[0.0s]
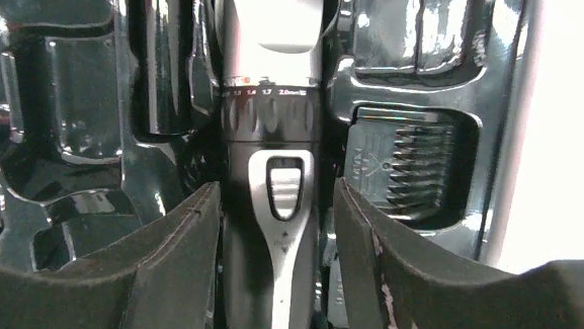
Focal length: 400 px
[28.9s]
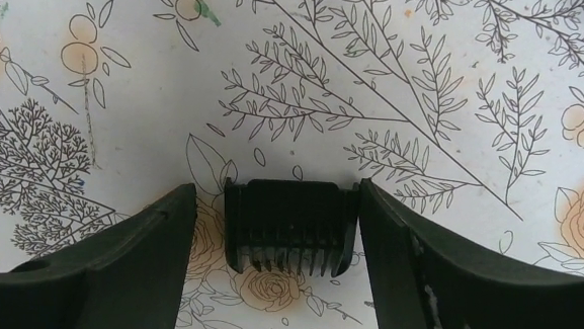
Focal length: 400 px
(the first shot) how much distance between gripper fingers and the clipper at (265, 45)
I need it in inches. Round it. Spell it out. Two inches
